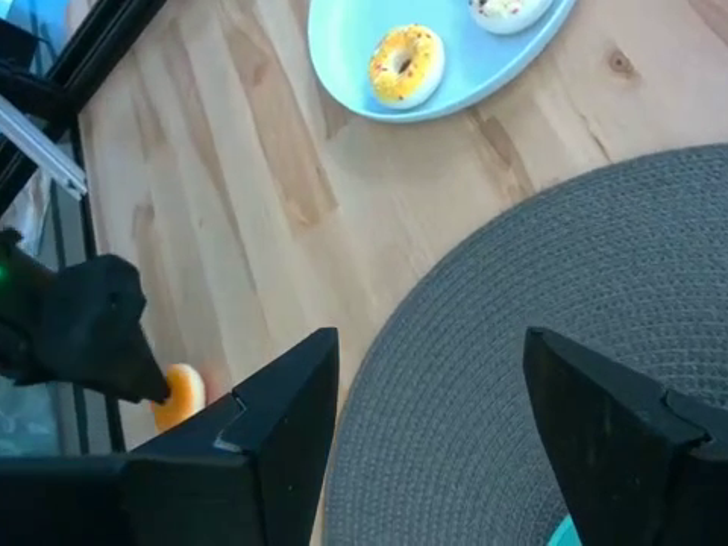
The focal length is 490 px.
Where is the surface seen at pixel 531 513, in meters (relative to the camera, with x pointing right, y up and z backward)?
(0.076, -0.108, -0.217)

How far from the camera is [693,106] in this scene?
20.4 cm

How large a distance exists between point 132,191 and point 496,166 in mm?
365

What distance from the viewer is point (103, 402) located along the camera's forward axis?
450 mm

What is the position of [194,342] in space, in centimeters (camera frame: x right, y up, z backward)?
(-12.9, -5.3, -38.7)

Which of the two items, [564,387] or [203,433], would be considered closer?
[203,433]

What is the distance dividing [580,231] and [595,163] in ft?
0.111

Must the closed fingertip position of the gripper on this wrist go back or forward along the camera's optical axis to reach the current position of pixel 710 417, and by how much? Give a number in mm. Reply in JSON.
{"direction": "back", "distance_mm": 42}

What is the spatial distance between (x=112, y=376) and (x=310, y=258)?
0.136 meters

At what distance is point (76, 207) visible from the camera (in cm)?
54.7

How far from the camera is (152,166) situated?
1.533 feet

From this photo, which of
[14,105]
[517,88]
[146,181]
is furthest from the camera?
[14,105]

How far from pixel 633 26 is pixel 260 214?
0.844 ft

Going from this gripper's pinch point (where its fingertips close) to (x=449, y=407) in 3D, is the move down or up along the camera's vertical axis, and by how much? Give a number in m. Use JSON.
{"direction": "down", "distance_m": 0.050}

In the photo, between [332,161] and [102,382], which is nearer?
[102,382]

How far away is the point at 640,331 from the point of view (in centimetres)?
20.2

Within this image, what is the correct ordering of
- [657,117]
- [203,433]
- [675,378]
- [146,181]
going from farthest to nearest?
1. [146,181]
2. [657,117]
3. [675,378]
4. [203,433]

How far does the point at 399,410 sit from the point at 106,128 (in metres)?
0.455

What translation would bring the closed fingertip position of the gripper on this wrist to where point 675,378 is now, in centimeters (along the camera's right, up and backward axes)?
(10.9, -2.4, -8.3)

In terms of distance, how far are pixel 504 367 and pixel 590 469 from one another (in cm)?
15.9

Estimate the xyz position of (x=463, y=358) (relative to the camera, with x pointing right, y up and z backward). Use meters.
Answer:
(0.051, -0.044, -0.249)

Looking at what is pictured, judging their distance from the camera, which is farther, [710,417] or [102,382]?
[102,382]

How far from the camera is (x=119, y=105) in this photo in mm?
527

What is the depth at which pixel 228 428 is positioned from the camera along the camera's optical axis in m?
0.065

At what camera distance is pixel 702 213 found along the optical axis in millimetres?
195

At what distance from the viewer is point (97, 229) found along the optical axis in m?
0.511

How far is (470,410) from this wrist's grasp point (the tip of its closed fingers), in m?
0.148
